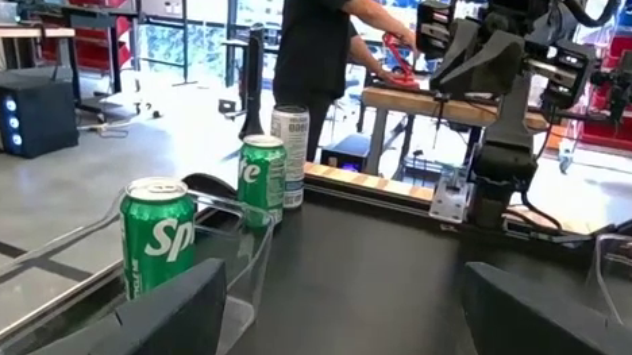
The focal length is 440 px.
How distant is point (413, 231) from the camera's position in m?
0.664

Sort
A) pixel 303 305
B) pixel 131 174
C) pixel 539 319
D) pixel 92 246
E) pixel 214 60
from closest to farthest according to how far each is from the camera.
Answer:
1. pixel 539 319
2. pixel 303 305
3. pixel 92 246
4. pixel 131 174
5. pixel 214 60

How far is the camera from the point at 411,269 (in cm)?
55.5

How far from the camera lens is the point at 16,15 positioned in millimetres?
3116

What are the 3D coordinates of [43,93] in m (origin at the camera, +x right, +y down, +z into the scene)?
(-1.875, -0.576, 2.991)

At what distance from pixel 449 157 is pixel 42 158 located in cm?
289.2

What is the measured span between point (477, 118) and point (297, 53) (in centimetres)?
77.2

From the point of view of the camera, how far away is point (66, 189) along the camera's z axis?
256.2cm

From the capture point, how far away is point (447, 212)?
69.4cm

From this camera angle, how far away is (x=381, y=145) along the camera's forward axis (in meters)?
2.036

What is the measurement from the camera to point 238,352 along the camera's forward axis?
38.7cm

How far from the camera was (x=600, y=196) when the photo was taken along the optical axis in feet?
10.195

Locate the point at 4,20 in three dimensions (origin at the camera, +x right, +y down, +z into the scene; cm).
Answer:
(-212.8, -106.9, 298.6)

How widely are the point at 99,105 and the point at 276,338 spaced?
4157 millimetres

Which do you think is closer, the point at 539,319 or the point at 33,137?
the point at 539,319

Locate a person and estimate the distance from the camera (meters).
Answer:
[322,41], 1.714 meters

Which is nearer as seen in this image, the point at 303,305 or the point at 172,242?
the point at 172,242

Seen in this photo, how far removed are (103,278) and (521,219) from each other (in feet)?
1.963
